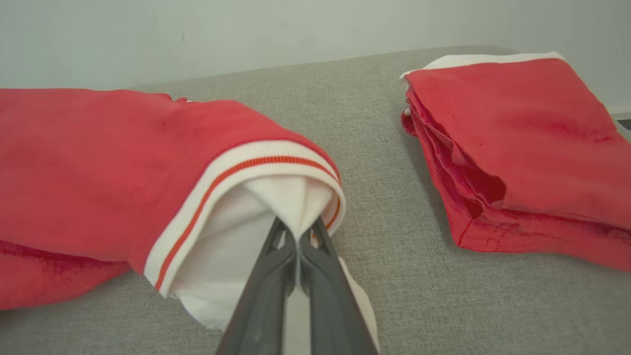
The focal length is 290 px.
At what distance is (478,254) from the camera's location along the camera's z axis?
165 millimetres

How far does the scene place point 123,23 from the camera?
46.9cm

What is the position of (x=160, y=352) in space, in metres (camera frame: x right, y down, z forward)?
(-0.084, 0.095, 0.140)

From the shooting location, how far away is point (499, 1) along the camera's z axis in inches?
19.36

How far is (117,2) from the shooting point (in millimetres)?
448

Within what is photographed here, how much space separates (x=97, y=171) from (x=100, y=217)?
25 millimetres

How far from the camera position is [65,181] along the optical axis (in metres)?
0.144

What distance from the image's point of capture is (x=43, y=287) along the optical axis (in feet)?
0.457

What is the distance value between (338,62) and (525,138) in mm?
255

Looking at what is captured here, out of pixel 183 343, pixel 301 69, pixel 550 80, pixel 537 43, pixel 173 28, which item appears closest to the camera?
pixel 183 343

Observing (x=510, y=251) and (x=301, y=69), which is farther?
(x=301, y=69)

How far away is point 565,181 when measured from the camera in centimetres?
14.4

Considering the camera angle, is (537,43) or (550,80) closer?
(550,80)

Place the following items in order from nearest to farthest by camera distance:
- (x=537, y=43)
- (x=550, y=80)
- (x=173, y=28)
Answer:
(x=550, y=80) < (x=173, y=28) < (x=537, y=43)

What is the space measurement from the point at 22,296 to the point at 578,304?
302 millimetres

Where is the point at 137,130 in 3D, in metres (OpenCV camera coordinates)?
(-0.100, -0.026, 0.156)

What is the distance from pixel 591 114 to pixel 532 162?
95 millimetres

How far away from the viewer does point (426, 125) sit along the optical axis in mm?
185

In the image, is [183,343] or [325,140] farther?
[325,140]

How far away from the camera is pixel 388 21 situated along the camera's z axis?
50.1 cm

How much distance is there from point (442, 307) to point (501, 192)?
0.067 m

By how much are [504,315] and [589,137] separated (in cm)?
14.5

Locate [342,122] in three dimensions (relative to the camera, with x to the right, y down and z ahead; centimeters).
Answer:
(2.4, -4.9, 25.7)
